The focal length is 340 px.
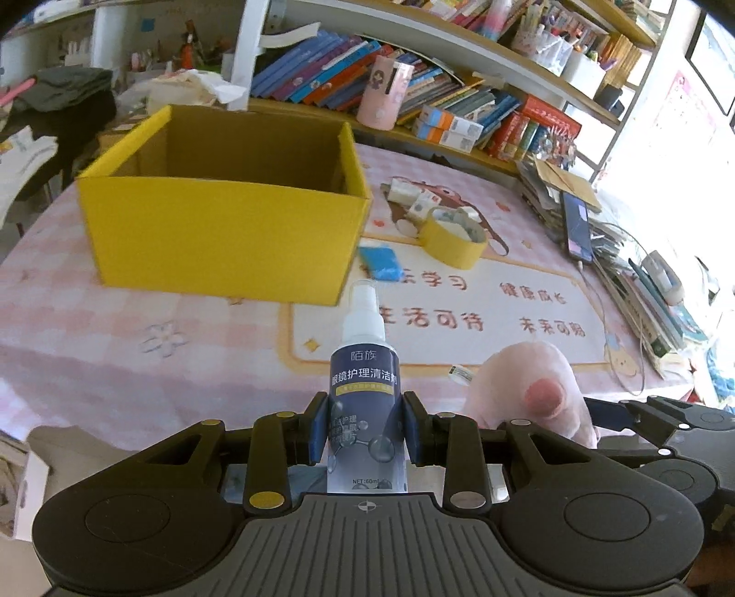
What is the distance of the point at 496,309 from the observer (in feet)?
1.333

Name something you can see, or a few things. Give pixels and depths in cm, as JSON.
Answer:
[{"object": "blue cloth", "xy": [380, 262], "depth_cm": 38.0}, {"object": "yellow tape roll", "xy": [452, 241], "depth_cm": 41.8}, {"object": "pink table mat", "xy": [459, 317], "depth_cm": 37.5}, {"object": "yellow box", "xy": [220, 239], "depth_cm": 24.9}, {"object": "spray bottle", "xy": [365, 367], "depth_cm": 14.2}]

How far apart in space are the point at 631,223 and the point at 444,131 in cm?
92.3

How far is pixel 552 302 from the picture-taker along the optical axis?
0.466 meters

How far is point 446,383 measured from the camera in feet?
1.007

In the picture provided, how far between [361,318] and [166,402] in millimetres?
169

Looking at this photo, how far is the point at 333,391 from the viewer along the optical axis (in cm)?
14.3

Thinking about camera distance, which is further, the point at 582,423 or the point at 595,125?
the point at 595,125

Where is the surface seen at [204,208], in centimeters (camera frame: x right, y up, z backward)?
(-12.3, 8.1, -22.5)

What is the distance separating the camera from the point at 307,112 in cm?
62.8

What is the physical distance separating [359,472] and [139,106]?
749mm

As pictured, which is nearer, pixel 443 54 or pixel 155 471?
pixel 155 471

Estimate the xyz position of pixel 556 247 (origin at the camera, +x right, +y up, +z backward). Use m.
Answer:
(0.384, 0.143, -0.622)

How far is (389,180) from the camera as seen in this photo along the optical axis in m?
0.576

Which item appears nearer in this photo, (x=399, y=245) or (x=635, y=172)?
(x=399, y=245)

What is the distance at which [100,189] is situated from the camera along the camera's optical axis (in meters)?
0.189

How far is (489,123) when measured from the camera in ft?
2.433

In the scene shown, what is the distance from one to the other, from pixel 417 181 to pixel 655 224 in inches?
55.59
